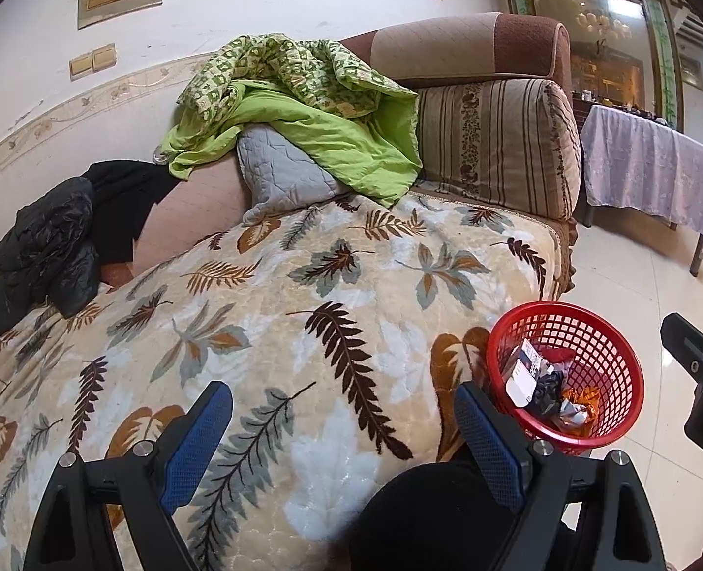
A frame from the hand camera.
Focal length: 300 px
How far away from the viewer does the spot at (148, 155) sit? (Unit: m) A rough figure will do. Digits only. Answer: 0.80
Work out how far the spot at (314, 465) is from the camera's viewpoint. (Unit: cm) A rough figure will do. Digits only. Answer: 23
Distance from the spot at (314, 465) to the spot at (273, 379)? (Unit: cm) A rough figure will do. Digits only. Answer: 11
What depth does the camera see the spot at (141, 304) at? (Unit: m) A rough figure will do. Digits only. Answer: 0.49
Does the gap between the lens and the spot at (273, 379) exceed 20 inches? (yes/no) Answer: No
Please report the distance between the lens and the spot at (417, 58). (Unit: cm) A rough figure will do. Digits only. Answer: 68
